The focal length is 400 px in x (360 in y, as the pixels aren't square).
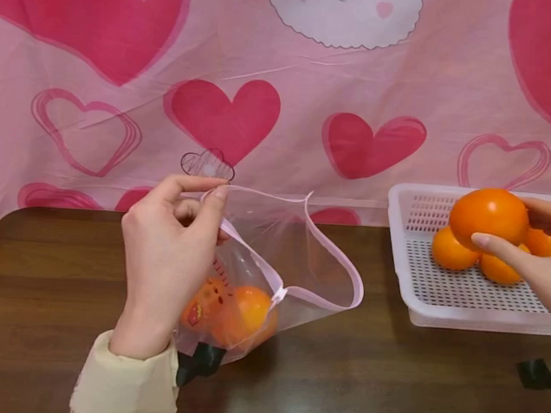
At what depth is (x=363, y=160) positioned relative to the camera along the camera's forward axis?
59.7 centimetres

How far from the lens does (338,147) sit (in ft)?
1.908

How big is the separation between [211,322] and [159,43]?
36.0 centimetres

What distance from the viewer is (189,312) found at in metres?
0.491

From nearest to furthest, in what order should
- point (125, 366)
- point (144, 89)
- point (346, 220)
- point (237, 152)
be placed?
point (125, 366) < point (144, 89) < point (237, 152) < point (346, 220)

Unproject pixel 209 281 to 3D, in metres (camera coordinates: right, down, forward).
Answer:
(-0.068, 0.088, 0.442)

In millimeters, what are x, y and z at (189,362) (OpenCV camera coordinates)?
(-69, 143, 346)

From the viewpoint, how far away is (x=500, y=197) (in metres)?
0.381

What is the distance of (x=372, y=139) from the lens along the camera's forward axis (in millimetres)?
568

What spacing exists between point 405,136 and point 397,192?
0.100 metres

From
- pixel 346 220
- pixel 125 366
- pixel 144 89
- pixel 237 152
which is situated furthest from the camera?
pixel 346 220

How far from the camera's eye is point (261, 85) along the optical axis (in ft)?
1.794

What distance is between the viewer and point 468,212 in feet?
1.285

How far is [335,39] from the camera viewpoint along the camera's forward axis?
0.474 metres

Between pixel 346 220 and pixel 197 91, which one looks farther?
pixel 346 220

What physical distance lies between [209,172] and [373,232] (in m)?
0.306

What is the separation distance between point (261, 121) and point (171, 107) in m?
0.123

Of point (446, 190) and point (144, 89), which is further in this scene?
point (446, 190)

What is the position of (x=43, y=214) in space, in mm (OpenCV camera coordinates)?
(-398, 14, 762)

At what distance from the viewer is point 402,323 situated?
0.561 m

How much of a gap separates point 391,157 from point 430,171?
74 mm

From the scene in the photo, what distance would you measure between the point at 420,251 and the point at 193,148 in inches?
16.10
